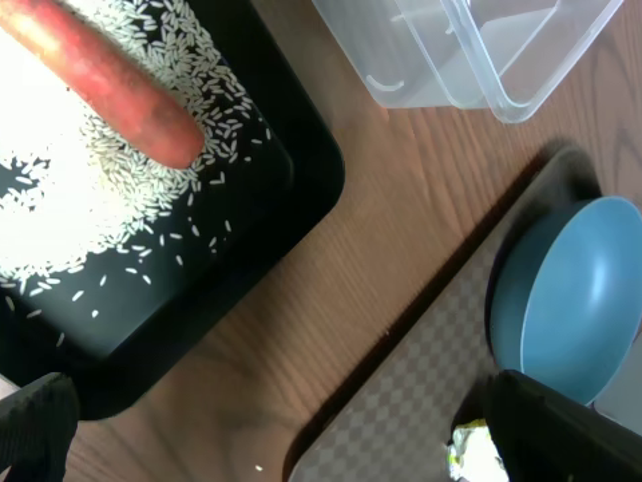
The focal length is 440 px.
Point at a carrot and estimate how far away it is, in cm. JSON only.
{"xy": [135, 106], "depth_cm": 19.0}
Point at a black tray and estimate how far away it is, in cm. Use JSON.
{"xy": [121, 350], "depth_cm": 23.2}
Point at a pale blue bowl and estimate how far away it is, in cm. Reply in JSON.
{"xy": [571, 281], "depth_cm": 42.7}
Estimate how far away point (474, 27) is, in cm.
18.3
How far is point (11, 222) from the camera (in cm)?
19.9
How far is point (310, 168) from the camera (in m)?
0.253
